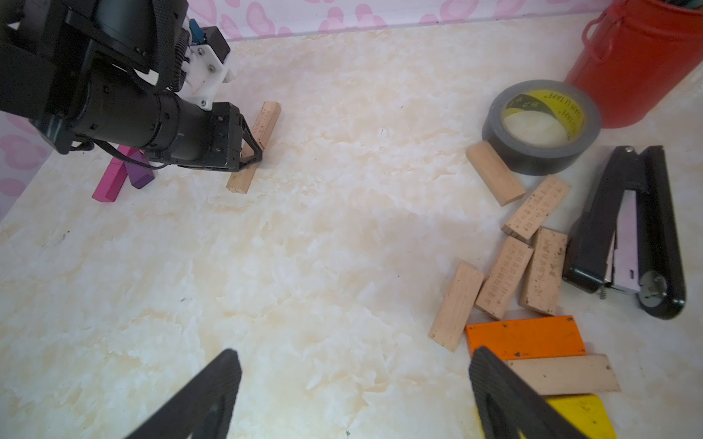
The depth of pixel [543, 418] is 0.06 metres.
The spare blocks near [502, 275] appear at a camera distance of 0.24 metres.
Measured from the camera, the closer of the stapler near [628, 228] and pixel [483, 100] is the stapler near [628, 228].
Judging by eye, pixel [221, 114] is 0.27 metres from the camera.
Of the pair pixel [78, 345] and pixel [384, 338], the one farther out is pixel [78, 345].
In terms of distance to the camera, between pixel [414, 35] and pixel [428, 425] the larger belongs to pixel [414, 35].
